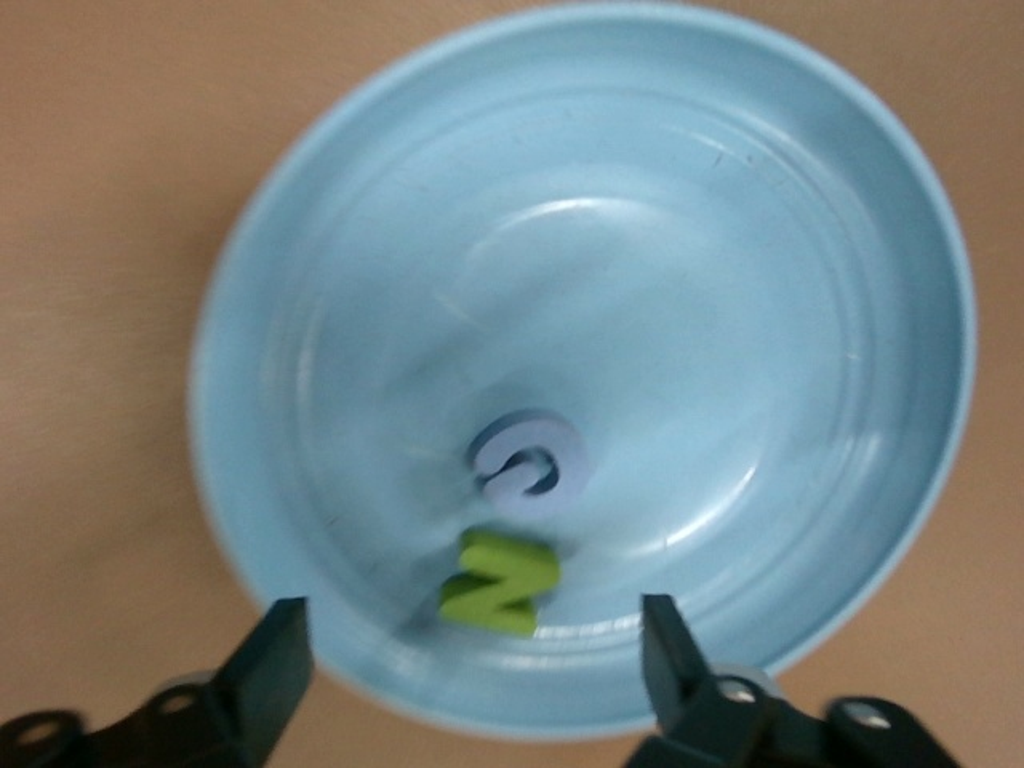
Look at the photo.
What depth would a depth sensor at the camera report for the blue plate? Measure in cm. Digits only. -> 15.7
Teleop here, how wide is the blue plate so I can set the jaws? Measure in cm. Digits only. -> 20.2
